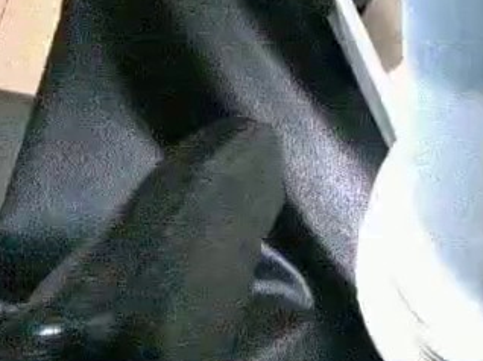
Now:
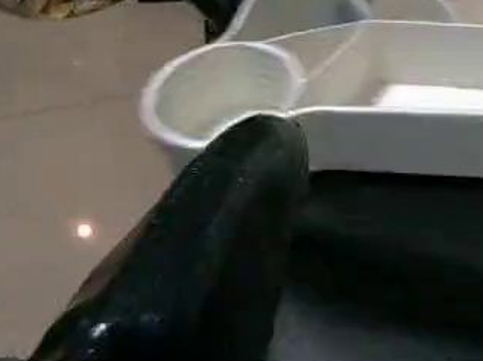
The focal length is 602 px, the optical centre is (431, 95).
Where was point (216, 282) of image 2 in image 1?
on the gripper
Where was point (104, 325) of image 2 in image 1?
on the gripper
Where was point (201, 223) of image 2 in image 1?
on the gripper
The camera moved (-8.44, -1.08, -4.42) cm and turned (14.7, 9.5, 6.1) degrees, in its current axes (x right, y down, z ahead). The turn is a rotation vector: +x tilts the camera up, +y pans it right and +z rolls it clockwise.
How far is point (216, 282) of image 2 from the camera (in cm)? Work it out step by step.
Match in image 1: it moves with the camera, so can't triangulate
Depth ≈ 6.9 cm
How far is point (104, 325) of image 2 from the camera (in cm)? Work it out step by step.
Match in image 1: it moves with the camera, so can't triangulate
Depth ≈ 5.9 cm
